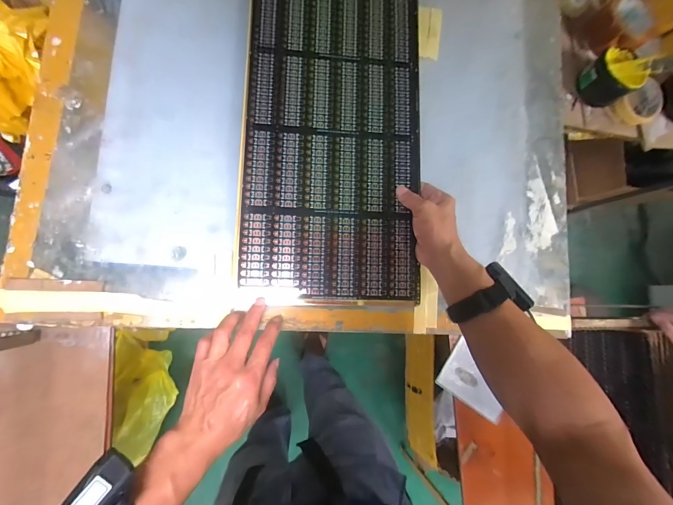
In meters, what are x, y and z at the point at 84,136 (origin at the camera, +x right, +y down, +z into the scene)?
(-0.324, -0.149, 0.393)

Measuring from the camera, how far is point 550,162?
53.6 centimetres

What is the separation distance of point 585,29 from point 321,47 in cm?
56.1

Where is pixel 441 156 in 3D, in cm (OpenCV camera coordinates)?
(18.1, -16.5, 52.9)

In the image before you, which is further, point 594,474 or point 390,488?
point 390,488

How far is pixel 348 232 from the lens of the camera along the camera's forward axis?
429mm

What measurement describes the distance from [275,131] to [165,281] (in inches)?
9.87

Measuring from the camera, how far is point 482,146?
495mm

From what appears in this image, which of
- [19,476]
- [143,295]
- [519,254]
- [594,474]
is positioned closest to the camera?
[594,474]

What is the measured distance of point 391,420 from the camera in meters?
1.292

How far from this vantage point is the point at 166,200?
15.98 inches

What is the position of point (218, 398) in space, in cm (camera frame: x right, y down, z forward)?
(-12.8, 15.8, 33.1)

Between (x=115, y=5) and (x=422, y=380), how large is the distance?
1183 mm

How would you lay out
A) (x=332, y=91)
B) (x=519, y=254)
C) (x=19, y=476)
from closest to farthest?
1. (x=332, y=91)
2. (x=519, y=254)
3. (x=19, y=476)

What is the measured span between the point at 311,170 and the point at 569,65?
58.5 cm

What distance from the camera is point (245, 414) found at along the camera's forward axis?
337mm

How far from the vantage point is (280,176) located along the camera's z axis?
428mm

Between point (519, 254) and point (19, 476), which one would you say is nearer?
point (519, 254)

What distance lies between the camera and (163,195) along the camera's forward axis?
0.406m

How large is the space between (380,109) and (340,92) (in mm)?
64

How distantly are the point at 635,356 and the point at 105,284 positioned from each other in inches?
41.15

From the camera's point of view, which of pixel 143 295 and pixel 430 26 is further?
pixel 430 26

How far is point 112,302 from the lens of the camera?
376mm
